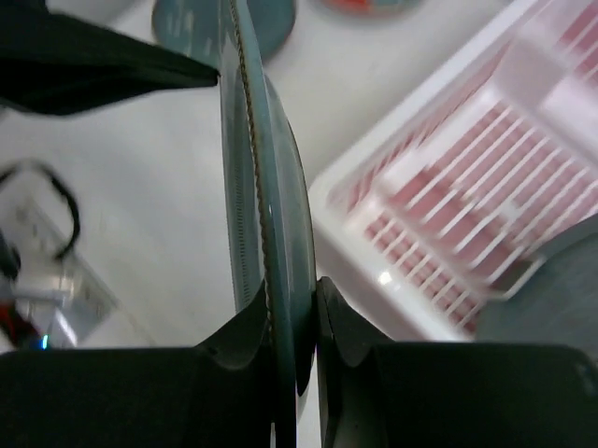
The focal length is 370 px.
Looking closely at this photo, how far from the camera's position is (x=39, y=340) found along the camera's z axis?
1.441 ft

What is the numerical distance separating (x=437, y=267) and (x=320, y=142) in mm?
216

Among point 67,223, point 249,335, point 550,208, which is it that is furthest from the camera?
point 67,223

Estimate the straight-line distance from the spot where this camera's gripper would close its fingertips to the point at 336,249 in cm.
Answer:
16.7

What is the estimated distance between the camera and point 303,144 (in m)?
0.486

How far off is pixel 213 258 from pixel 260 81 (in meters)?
0.386

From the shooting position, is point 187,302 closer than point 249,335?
No

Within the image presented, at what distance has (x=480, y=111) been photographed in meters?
0.470

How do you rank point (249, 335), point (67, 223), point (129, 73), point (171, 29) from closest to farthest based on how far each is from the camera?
point (249, 335) < point (129, 73) < point (67, 223) < point (171, 29)

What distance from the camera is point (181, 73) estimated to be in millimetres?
149

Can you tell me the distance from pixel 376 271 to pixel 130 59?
22.7cm

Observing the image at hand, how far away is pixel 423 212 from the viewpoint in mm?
430

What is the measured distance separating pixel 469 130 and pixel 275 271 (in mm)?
456

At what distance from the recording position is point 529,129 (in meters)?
0.462

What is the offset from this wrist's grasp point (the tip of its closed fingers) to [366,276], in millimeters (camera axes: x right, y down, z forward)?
(53, 18, 154)

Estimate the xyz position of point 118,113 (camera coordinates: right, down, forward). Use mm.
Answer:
(-264, -162, 513)

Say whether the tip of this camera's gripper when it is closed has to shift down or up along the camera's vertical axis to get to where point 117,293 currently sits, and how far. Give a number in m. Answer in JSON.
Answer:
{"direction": "down", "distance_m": 0.060}

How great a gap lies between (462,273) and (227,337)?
0.394m

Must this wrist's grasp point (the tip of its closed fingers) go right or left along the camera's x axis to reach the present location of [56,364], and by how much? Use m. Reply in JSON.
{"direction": "left", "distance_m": 0.020}

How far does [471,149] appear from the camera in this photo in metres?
0.460

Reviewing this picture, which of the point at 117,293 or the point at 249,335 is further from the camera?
the point at 117,293

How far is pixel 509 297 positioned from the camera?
1.295 ft

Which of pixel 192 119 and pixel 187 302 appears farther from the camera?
pixel 192 119

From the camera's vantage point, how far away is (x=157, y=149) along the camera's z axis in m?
0.496

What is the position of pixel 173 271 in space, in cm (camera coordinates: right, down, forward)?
(-16.6, 5.3, 45.8)

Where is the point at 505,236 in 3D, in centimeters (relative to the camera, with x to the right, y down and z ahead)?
(23.4, 0.9, 42.9)

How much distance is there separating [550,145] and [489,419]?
0.530m
